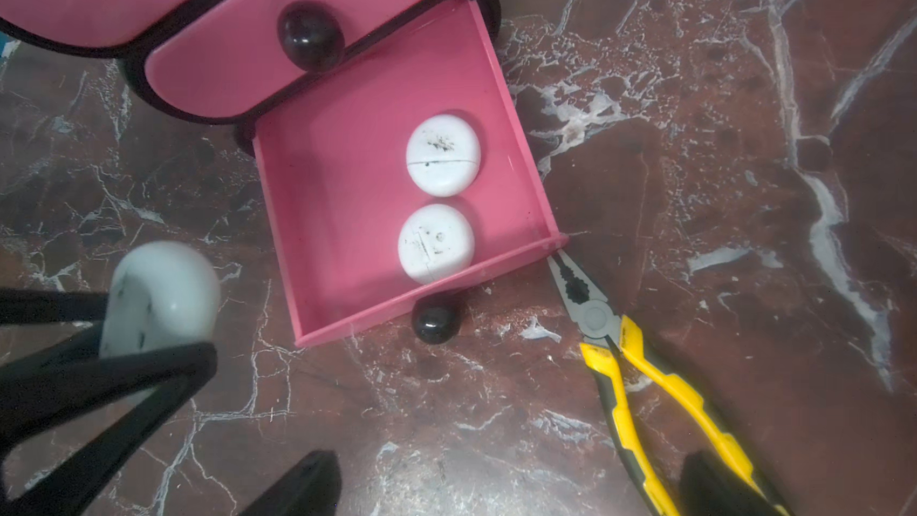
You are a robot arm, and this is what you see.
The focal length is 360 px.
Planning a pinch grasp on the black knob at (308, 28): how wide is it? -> 2.9 centimetres
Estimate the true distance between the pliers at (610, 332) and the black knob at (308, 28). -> Approximately 21.4 centimetres.
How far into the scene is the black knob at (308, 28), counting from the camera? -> Roughly 17.7 centimetres from the viewpoint.
